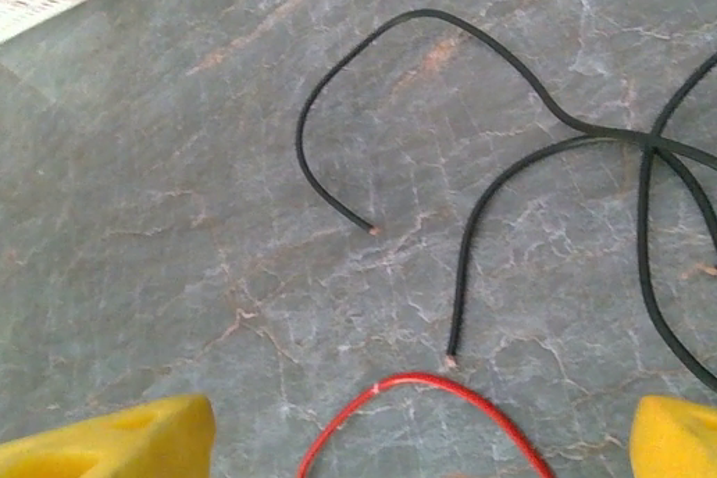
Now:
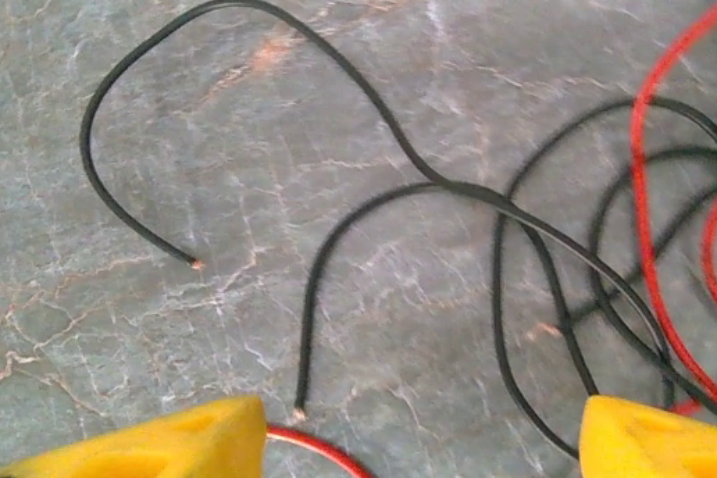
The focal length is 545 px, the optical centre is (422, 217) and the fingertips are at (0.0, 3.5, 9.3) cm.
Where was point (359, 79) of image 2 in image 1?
[512, 60]
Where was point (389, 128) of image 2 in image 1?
[538, 97]
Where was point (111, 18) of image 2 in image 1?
[327, 51]
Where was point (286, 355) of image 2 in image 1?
[443, 307]
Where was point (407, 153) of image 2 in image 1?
[555, 114]
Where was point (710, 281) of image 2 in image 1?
out of view
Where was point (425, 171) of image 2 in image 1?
[572, 126]
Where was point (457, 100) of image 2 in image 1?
[604, 62]
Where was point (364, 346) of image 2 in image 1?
[513, 298]
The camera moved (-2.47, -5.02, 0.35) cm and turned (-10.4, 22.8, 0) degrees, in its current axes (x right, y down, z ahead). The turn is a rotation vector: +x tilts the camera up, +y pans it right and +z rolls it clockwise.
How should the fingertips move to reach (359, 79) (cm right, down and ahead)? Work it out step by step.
Same point in image 1: (512, 60)
Lens distortion: small
With the camera's turn undone = (512, 60) rotated by (10.4, -22.8, 0) degrees = (290, -59)
Parallax in y = -59 - 79 = -138 px
Pixels from centre = -59 - 217 = -276 px
Depth = (focal length * move down - pixels from centre * move ahead) / parallax = (545 * (-5.02) - (-276) * 0.35) / (-138) = (-2735.9 - (-96.6)) / (-138) = -2639.3 / (-138) = 19.1 cm
Right of the camera = (x - centre x) * depth / focal length = (359 - 422) * 19.1 / 545 = -2.2 cm
Down from the camera = (y - centre y) * depth / focal length = (79 - 217) * 19.1 / 545 = -4.8 cm
Offset = (right, down, depth) - fingertips = (-2.2, -4.8, 19.1) - (0.0, 3.5, 9.3) = (-2.2, -8.3, 9.8) cm
Between the fingers? no
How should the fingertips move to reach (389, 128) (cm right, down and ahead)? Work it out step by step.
Same point in image 1: (538, 97)
Lens distortion: small
With the camera's turn undone = (538, 97) rotated by (10.4, -22.8, 0) degrees = (318, -13)
Parallax in y = -13 - 128 = -141 px
Pixels from centre = -13 - 217 = -230 px
Depth = (focal length * move down - pixels from centre * move ahead) / parallax = (545 * (-5.02) - (-230) * 0.35) / (-141) = (-2735.9 - (-80.5)) / (-141) = -2655.4 / (-141) = 18.8 cm
Right of the camera = (x - centre x) * depth / focal length = (389 - 422) * 18.8 / 545 = -1.1 cm
Down from the camera = (y - centre y) * depth / focal length = (128 - 217) * 18.8 / 545 = -3.1 cm
Offset = (right, down, depth) - fingertips = (-1.1, -3.1, 18.8) - (0.0, 3.5, 9.3) = (-1.1, -6.6, 9.5) cm
Between the fingers? no
